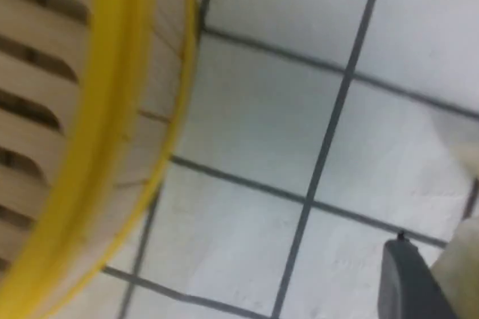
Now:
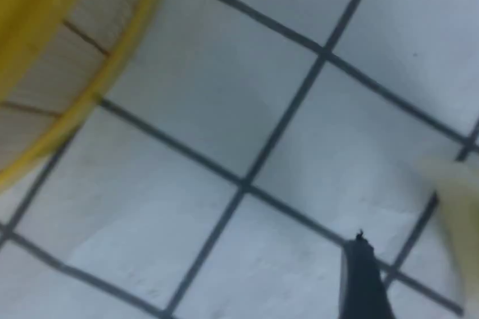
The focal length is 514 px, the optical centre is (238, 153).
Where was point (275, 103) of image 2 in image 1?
[317, 128]
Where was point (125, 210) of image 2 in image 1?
[217, 243]
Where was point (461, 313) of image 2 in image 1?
out of view
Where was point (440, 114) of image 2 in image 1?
[467, 101]
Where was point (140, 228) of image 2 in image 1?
[232, 255]
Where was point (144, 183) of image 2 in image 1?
[227, 218]
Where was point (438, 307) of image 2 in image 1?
out of view
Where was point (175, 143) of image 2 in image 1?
[243, 180]
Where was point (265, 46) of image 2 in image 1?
[298, 82]
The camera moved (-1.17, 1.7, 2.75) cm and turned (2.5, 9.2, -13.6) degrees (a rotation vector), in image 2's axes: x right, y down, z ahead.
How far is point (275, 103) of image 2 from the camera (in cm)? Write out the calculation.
In image 1: (317, 128)
Lens distortion: small
Corrected for the turn = (317, 128) rotated by (-2.5, -9.2, 13.6) degrees = (236, 160)
Disparity in y = 160 - 103 = 57 px
Pixels from centre = 160 - 153 = 7 px
Depth = (focal length * move down - pixels from centre * move ahead) / disparity = (514 * 1.7 - 7 * 2.75) / 57 = (873.8 - 19.25) / 57 = 854.55 / 57 = 15.0 cm
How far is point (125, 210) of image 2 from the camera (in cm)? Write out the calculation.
In image 1: (217, 243)
Lens distortion: small
Corrected for the turn = (217, 243) rotated by (-2.5, -9.2, 13.6) degrees = (109, 251)
Disparity in y = 251 - 210 = 41 px
Pixels from centre = 251 - 153 = 98 px
Depth = (focal length * move down - pixels from centre * move ahead) / disparity = (514 * 1.7 - 98 * 2.75) / 41 = (873.8 - 269.5) / 41 = 604.3 / 41 = 14.7 cm
